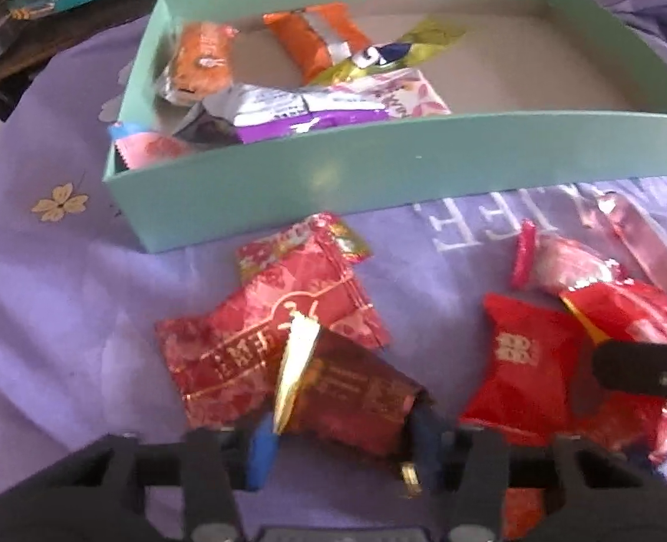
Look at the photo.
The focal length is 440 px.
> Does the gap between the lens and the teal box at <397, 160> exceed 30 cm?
No
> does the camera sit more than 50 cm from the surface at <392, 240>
No
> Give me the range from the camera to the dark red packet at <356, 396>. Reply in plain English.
The z-distance from the camera to the dark red packet at <356, 396> is 14.6 cm.
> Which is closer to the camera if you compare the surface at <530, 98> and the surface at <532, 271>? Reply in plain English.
Between the surface at <530, 98> and the surface at <532, 271>, the lens is nearest to the surface at <532, 271>.
